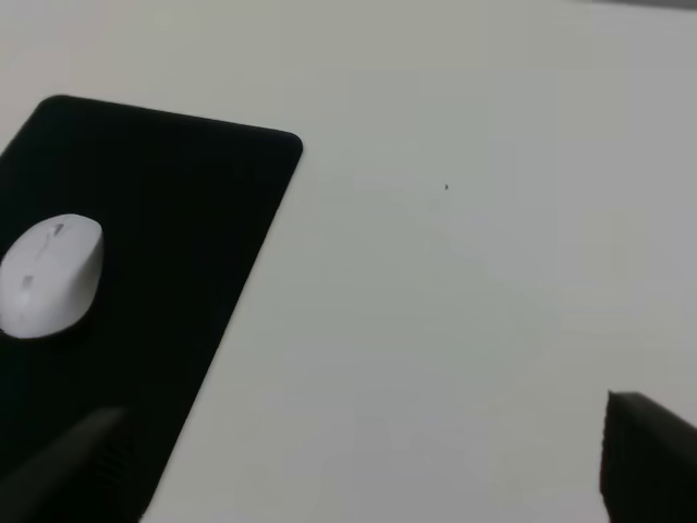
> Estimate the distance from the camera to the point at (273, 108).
That's 54.6 cm.
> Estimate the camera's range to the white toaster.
I'd need a view that shows the white toaster, and this one doesn't.
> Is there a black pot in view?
no
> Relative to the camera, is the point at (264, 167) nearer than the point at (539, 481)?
no
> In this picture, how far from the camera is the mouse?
Roughly 43.0 cm.
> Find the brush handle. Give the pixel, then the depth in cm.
I can't spot any brush handle.
